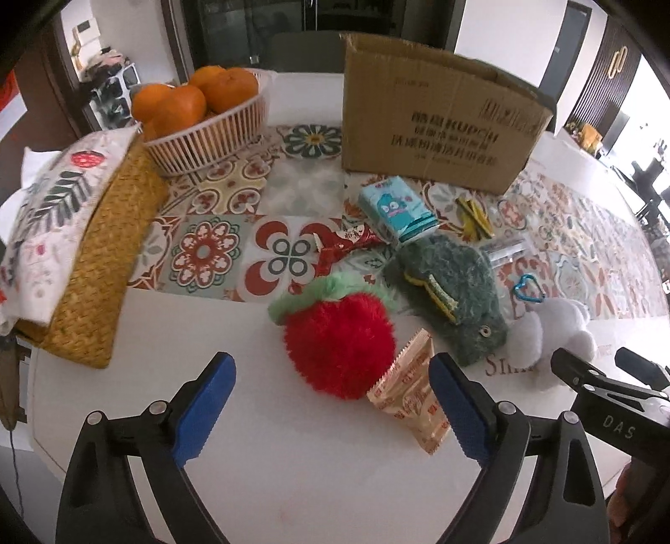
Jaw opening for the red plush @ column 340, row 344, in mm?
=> 70 millimetres.
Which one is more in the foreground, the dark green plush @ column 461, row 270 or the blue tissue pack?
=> The dark green plush.
